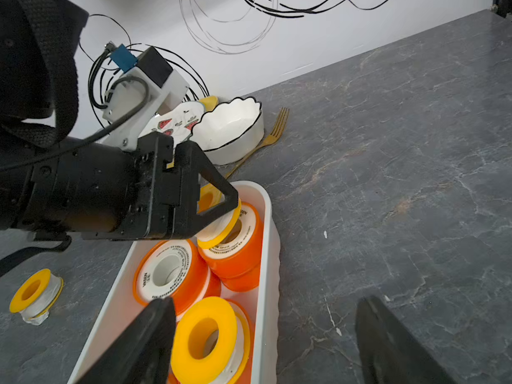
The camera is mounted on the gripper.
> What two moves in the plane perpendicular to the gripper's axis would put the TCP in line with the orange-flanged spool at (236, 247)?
2.9 centimetres to the left, then 10.9 centimetres down.
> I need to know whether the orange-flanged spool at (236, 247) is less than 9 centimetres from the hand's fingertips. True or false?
False.
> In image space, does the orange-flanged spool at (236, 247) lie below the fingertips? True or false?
False.
